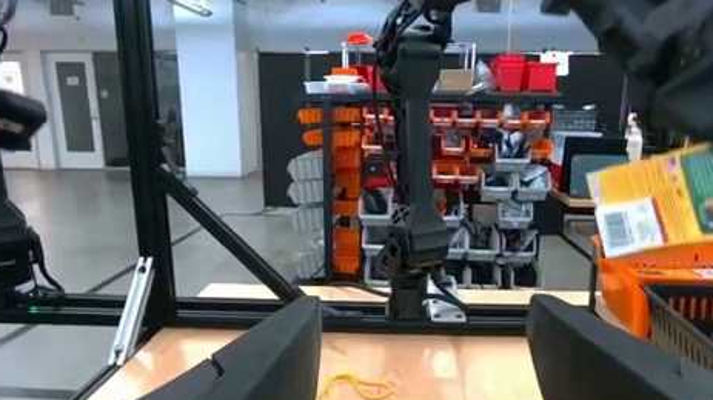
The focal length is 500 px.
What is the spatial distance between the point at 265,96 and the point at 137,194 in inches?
159.85

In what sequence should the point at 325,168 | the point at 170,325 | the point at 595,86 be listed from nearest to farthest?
the point at 170,325 < the point at 325,168 < the point at 595,86

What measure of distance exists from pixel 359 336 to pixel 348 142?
250.7 cm

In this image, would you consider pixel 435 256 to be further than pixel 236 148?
No

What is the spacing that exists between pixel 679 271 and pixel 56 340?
2.750 meters

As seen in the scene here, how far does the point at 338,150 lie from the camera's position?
3192 mm

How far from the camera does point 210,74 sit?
5.173 meters

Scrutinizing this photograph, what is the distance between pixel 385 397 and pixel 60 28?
5.247 meters

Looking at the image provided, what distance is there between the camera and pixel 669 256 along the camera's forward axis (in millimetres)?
418

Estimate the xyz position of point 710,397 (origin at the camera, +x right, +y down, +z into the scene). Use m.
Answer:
(0.045, 0.025, 0.059)

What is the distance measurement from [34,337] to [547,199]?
2659 mm

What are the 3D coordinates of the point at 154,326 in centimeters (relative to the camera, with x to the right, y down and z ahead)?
(-29.3, 18.5, 72.9)

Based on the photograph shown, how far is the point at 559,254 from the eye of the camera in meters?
3.558

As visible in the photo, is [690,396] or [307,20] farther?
[307,20]

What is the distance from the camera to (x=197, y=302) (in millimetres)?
780

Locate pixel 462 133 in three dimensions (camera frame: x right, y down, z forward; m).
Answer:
(0.544, -0.339, 2.568)

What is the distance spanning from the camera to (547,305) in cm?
9.6

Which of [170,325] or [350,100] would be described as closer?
[170,325]

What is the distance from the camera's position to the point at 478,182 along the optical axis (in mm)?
2504

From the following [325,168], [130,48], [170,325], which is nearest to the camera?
[130,48]

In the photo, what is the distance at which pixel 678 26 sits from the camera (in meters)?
0.349

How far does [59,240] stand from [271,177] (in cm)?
173.7

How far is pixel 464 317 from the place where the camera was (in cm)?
71.1
